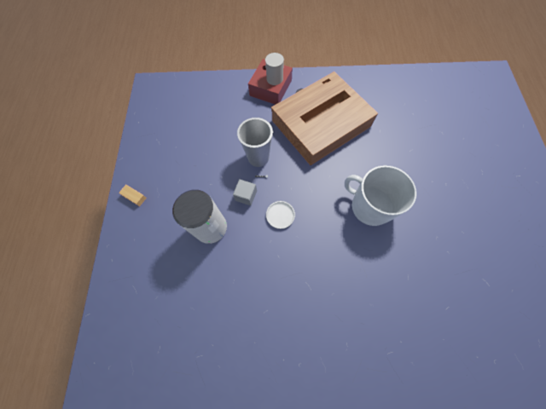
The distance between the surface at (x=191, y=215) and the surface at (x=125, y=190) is 22.8 cm.
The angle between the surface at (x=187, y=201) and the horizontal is 0°.
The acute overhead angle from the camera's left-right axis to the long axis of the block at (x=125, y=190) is 31°.
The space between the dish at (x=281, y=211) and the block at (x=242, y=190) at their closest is 3.6 cm.
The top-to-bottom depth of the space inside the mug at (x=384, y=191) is 8.2 cm.
